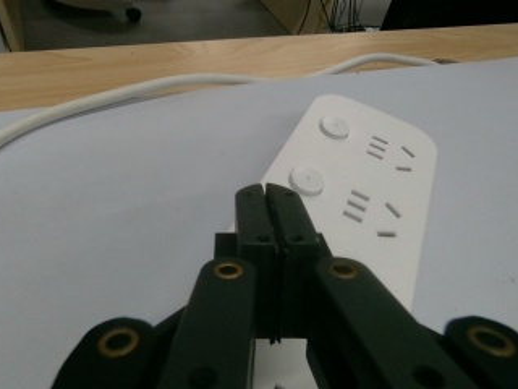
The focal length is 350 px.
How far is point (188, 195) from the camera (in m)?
0.173
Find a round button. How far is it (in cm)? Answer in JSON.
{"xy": [305, 177], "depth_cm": 14.6}
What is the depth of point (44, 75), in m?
0.250
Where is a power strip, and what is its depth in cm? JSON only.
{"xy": [355, 159], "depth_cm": 16.1}
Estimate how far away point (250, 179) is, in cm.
18.6
